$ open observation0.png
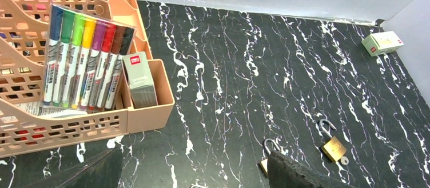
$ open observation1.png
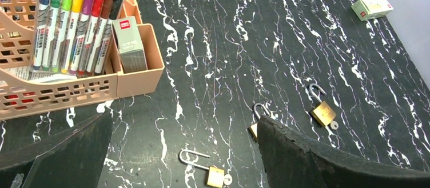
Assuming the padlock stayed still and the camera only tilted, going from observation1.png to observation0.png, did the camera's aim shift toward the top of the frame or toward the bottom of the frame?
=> toward the top of the frame
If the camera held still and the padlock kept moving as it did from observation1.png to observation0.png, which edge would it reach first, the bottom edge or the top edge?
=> the bottom edge
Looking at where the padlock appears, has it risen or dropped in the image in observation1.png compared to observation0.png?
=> risen
